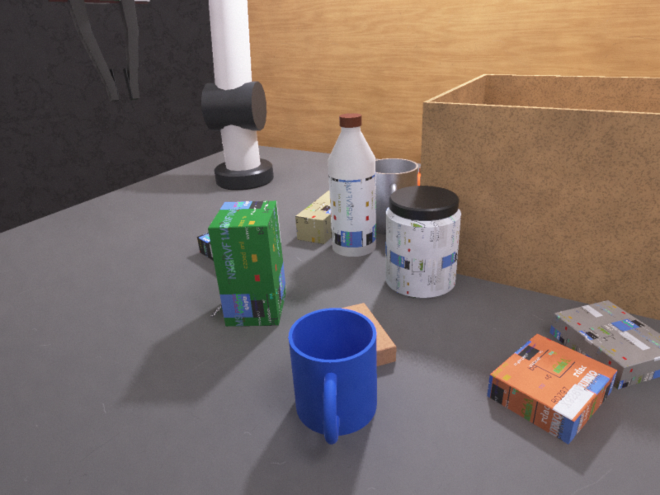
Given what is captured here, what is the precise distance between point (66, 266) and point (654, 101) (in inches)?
34.48

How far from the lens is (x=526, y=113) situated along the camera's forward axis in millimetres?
503

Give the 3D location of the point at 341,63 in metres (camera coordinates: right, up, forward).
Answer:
(0.028, 0.435, 1.104)

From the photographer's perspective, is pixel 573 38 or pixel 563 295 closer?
pixel 563 295

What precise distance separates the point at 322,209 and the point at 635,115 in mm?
428

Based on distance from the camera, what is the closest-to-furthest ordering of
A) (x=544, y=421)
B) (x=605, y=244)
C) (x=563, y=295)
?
(x=544, y=421) < (x=605, y=244) < (x=563, y=295)

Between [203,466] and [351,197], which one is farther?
[351,197]

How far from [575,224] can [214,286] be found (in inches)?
17.63

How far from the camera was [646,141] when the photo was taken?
0.46m

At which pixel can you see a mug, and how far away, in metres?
(346, 374), 0.369 metres

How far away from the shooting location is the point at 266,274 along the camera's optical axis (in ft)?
1.68

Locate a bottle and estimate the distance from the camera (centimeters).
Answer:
[352, 190], 64.0 centimeters

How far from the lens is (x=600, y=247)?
1.702ft

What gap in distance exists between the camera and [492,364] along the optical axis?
0.47 meters

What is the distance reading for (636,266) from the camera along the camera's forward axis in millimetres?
507

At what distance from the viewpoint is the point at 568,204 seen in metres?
0.52

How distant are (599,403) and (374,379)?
0.20 meters

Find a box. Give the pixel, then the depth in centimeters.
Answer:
[248,262], 50.6 centimeters

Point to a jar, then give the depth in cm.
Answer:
[422,241], 53.5 cm

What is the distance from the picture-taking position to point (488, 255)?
1.945 ft

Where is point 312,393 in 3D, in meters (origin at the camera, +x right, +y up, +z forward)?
(-0.014, -0.120, 0.383)
